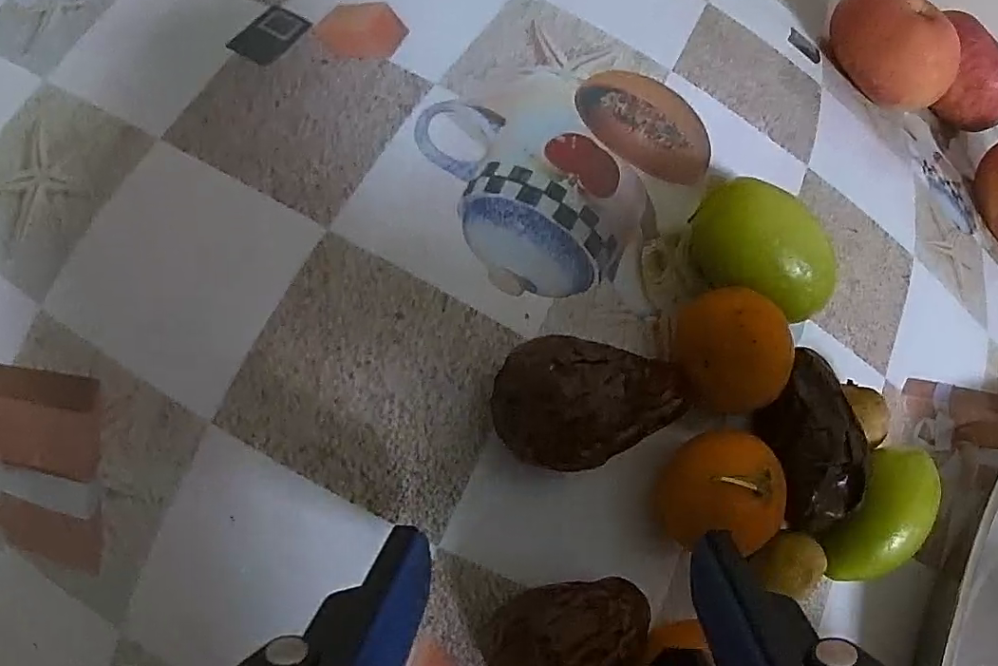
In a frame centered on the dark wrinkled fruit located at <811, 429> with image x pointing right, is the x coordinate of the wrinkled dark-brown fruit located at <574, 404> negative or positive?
negative
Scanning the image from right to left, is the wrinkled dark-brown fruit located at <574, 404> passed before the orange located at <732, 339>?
no
